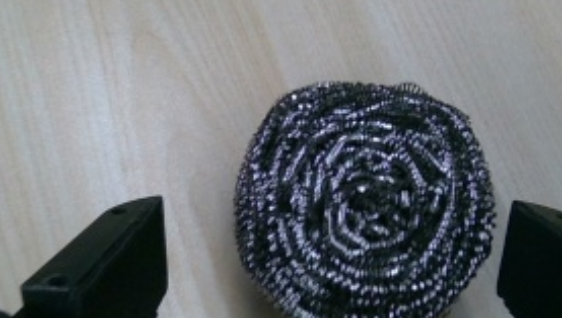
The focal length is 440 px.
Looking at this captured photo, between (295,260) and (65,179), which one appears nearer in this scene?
(295,260)

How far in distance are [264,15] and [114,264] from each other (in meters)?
0.098

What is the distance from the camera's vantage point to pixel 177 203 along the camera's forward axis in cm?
13.2

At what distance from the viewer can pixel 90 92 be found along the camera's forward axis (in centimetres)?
14.2

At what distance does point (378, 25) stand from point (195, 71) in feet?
0.191

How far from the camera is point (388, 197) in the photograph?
0.288 ft

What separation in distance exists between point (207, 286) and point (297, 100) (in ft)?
0.205

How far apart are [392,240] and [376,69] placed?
0.066 m

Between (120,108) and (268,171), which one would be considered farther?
(120,108)

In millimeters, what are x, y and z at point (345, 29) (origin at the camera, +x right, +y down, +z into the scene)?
(20, -40, 139)

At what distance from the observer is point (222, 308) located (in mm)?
125

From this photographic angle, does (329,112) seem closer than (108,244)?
No

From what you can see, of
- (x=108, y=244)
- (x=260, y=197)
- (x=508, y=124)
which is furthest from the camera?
(x=508, y=124)

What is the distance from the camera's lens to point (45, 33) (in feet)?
0.484

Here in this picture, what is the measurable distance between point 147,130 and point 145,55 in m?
0.025

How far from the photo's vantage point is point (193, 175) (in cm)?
13.4

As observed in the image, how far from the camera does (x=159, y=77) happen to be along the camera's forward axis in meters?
0.141

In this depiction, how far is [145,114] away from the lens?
13.9cm

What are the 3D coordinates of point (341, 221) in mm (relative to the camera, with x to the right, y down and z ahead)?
(12, 13, 88)

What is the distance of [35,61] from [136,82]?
35mm

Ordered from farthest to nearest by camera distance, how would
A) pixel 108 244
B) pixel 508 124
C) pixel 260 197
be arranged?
1. pixel 508 124
2. pixel 260 197
3. pixel 108 244

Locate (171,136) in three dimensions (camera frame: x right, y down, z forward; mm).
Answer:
(-34, -7, 137)

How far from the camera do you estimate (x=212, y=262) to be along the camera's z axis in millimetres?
128
